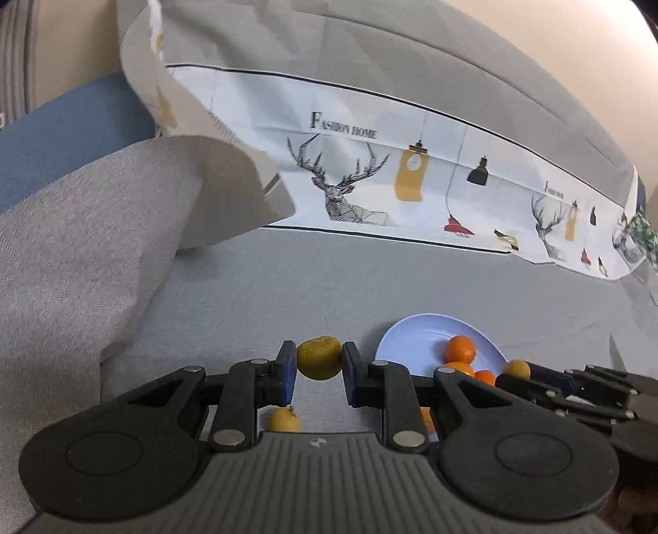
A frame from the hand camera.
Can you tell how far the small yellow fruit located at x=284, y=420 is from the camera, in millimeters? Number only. 221
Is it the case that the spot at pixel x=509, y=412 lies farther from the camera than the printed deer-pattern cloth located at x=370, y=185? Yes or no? no
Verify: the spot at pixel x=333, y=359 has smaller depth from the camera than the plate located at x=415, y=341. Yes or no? yes
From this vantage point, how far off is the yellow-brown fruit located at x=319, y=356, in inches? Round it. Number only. 5
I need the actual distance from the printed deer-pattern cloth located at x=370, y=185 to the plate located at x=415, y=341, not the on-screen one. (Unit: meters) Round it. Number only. 0.32
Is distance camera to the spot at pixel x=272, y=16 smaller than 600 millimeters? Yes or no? yes
